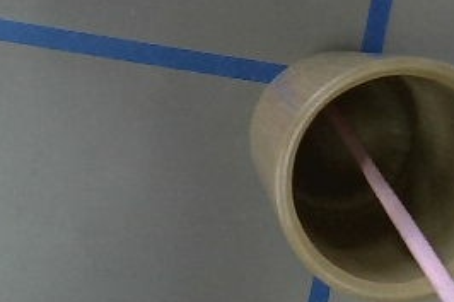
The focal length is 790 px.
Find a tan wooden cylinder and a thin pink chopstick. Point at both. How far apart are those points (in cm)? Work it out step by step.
Tan wooden cylinder: at (279, 156), depth ~ 26.2 cm
Thin pink chopstick: at (451, 285), depth ~ 25.7 cm
Gap across the image ~ 7.0 cm
Depth gap = 26.2 - 25.7 = 0.5 cm
Straight-line distance = sqrt(gap across the image**2 + depth gap**2) = sqrt(7.0**2 + 0.5**2) = 7.0 cm
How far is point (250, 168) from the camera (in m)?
0.39
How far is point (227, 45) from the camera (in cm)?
37.5
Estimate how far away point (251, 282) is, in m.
0.40
